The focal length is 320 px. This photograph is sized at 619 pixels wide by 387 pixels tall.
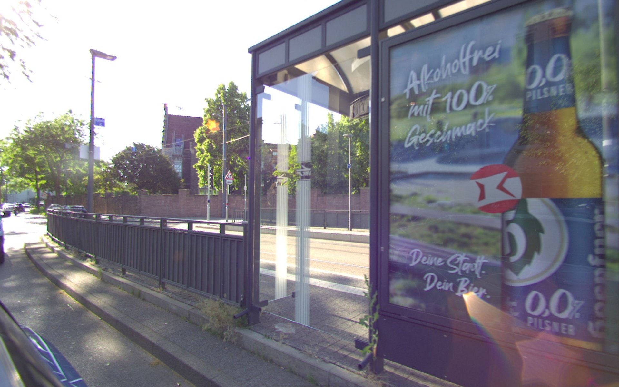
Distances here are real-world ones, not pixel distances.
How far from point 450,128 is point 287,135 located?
1766mm

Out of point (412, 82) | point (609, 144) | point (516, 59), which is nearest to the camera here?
point (609, 144)

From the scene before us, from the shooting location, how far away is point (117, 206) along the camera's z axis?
3634cm

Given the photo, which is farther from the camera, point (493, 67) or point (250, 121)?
point (250, 121)

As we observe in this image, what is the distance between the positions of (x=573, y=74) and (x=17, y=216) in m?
52.5

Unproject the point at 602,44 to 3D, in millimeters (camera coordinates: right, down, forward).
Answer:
(1392, -673, 1506)

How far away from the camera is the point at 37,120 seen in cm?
3782

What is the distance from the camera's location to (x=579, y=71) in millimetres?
1577

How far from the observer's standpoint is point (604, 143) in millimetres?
1510

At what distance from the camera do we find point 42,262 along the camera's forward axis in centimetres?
742

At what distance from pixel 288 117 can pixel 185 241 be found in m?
11.7

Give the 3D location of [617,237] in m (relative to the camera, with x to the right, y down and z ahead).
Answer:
(1.43, 0.20, 1.47)

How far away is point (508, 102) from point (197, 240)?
13.6m

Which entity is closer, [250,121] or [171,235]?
[250,121]

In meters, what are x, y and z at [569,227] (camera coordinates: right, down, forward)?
(1.31, 0.17, 1.59)

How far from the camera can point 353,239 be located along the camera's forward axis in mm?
13001

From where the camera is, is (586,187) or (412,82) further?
(412,82)

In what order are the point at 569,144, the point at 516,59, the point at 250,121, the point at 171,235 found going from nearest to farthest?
the point at 569,144
the point at 516,59
the point at 250,121
the point at 171,235

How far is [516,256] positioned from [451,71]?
9316 millimetres

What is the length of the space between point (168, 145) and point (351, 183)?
51.5 meters

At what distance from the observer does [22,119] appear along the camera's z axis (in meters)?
38.2

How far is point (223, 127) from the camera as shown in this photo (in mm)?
35669

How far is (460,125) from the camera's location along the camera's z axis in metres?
1.92
